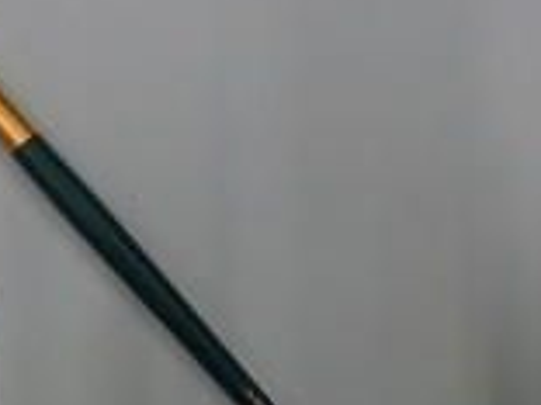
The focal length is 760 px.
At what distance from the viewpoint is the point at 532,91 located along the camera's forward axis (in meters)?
0.20

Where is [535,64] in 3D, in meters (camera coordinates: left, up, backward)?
(-0.072, 0.037, -0.205)

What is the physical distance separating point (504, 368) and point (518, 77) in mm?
77

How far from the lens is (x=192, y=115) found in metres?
0.18

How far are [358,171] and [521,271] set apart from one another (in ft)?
0.17

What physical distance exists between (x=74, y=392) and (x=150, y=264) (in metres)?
0.03

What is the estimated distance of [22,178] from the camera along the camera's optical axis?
168 millimetres

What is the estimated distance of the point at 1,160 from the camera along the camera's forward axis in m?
0.17

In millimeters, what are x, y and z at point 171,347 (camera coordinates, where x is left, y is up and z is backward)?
(22, -33, -170)

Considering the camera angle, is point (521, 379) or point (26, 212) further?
point (521, 379)

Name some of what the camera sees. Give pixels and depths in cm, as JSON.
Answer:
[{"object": "paintbrush", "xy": [116, 247], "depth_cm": 16.5}]

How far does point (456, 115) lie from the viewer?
0.646ft

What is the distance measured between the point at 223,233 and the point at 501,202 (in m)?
0.07

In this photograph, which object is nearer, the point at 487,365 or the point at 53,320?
the point at 53,320

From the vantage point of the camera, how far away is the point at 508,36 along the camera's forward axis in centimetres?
20.4

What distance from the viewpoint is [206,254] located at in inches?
6.91

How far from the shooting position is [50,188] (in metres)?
0.16
